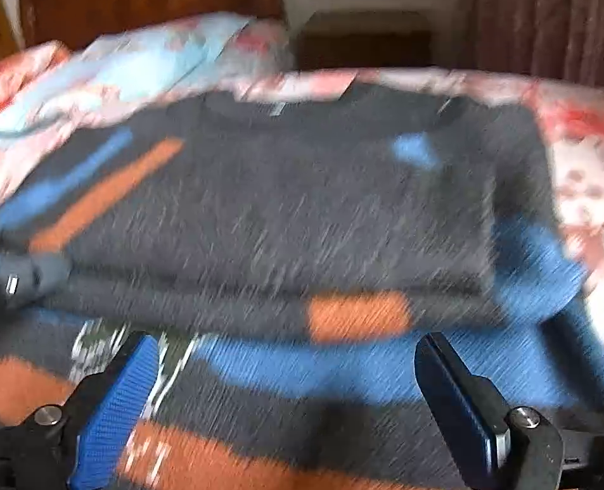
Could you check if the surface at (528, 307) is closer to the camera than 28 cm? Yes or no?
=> Yes.
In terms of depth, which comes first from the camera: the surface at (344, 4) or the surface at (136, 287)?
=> The surface at (136, 287).
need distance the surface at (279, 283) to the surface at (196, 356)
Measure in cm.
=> Around 4.9 cm.
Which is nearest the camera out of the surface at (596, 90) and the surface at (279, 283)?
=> The surface at (279, 283).
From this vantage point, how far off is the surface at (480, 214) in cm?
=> Around 17.0 cm.
